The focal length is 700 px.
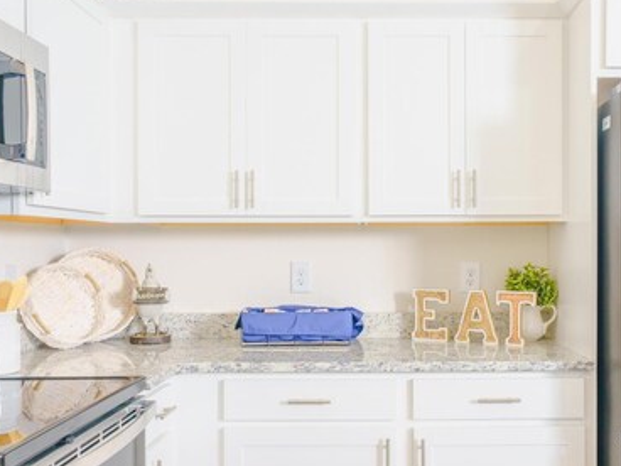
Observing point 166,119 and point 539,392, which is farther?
point 166,119

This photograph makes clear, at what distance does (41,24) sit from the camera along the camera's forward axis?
7.01 ft

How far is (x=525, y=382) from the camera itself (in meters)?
2.16

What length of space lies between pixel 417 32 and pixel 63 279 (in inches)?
62.2

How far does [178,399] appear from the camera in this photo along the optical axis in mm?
2266

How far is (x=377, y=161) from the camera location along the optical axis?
254 cm

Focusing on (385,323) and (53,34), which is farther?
(385,323)

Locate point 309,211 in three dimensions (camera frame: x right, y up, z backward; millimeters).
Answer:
(1, 76, -2582)

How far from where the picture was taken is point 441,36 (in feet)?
8.28

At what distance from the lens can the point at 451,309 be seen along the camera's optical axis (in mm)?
2785

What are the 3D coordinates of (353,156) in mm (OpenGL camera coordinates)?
(161, 279, -2568)

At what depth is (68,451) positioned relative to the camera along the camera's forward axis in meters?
1.46

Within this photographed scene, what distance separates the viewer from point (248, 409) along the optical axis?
225 centimetres

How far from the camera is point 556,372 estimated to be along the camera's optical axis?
2141 mm

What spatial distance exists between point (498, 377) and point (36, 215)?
4.81ft

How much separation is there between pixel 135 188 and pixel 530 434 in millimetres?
1637

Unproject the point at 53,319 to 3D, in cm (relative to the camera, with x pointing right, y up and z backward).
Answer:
(-91, -31, -260)

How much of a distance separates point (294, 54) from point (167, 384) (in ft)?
4.08

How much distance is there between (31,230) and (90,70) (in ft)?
2.13

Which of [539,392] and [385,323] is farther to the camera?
[385,323]

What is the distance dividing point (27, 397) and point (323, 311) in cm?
113
